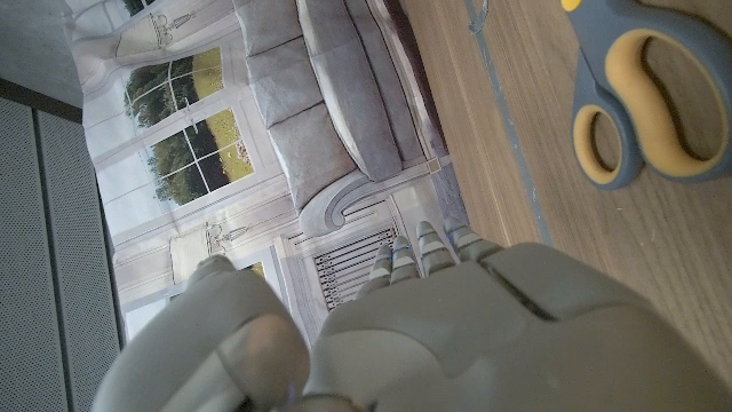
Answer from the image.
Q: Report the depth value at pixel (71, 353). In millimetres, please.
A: 1076
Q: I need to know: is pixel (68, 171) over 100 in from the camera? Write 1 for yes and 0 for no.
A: 0
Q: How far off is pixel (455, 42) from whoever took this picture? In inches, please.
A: 14.5
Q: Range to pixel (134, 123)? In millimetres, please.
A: 645
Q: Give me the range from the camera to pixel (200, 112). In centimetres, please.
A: 61.3
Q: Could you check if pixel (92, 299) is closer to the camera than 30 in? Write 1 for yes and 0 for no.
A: 0
